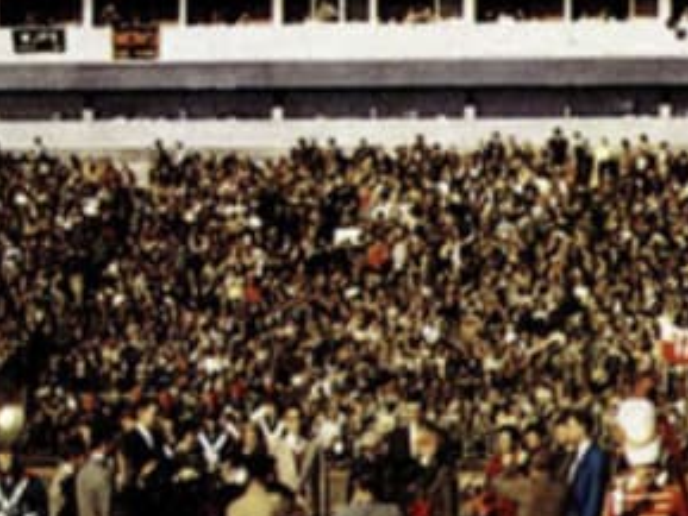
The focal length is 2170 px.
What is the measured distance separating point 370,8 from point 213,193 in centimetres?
1206

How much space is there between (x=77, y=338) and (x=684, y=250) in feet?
41.6

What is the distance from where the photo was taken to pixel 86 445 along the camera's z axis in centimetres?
1950

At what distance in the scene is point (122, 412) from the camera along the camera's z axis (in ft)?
74.3

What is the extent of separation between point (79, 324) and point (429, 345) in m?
7.65

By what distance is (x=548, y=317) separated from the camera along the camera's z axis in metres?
42.2

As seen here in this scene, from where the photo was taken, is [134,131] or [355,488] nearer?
[355,488]

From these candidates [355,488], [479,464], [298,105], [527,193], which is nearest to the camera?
[355,488]

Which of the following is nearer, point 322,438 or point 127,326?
point 322,438

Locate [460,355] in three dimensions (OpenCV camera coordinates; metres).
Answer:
(2.23, 1.87, 41.50)

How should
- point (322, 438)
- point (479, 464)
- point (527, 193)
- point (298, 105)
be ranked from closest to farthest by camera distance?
point (322, 438)
point (479, 464)
point (527, 193)
point (298, 105)

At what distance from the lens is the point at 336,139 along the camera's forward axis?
60.2 m

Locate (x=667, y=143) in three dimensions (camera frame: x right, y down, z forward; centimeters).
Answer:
(864, -305, 5776)

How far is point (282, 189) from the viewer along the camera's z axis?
5016 cm

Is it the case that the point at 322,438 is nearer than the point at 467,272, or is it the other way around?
the point at 322,438

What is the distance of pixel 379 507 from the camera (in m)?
15.7

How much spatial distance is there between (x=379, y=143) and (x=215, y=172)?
29.2 ft

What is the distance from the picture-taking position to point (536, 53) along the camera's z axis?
59.8 meters

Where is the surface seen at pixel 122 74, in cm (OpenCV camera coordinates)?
(-626, -518, 6144)

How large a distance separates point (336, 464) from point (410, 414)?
15.2 m

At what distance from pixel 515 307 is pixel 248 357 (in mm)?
5439

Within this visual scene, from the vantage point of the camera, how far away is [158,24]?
61769mm

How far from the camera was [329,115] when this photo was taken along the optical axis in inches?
2393
